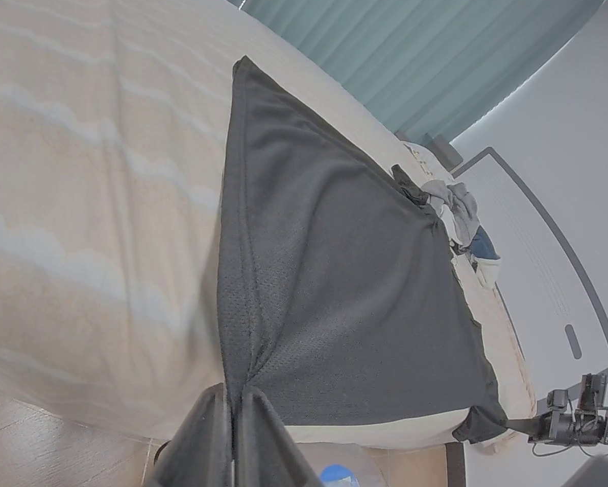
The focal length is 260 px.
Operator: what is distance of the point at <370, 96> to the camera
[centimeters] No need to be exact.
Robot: 169 cm
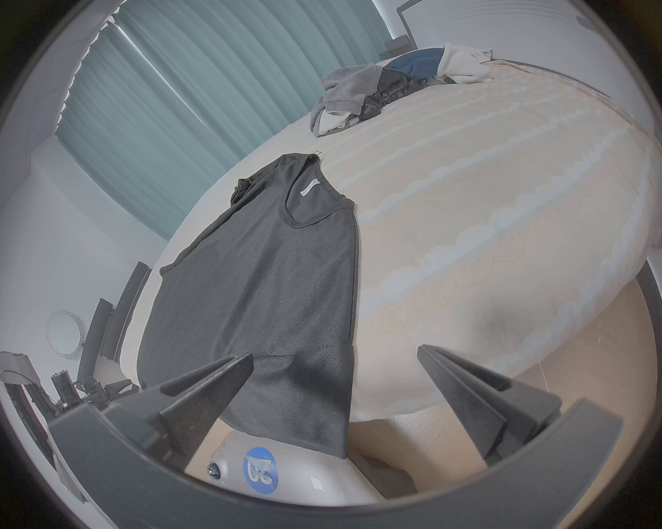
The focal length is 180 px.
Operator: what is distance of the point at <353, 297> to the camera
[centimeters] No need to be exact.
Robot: 12 cm
